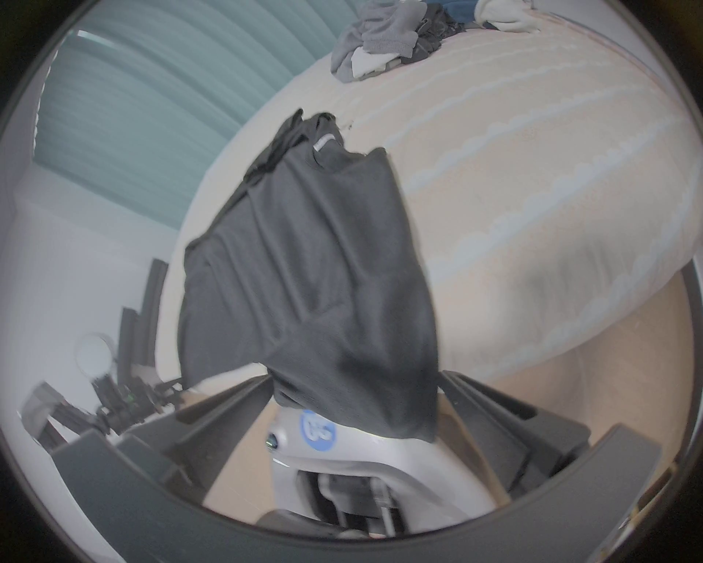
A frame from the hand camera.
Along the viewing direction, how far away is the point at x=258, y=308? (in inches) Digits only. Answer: 7.8
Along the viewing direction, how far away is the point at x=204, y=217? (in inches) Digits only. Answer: 20.9
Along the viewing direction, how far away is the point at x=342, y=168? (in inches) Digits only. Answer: 7.3
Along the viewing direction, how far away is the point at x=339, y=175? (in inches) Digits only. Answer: 7.3
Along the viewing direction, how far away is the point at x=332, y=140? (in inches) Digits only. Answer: 8.2
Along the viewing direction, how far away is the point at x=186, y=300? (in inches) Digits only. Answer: 15.8
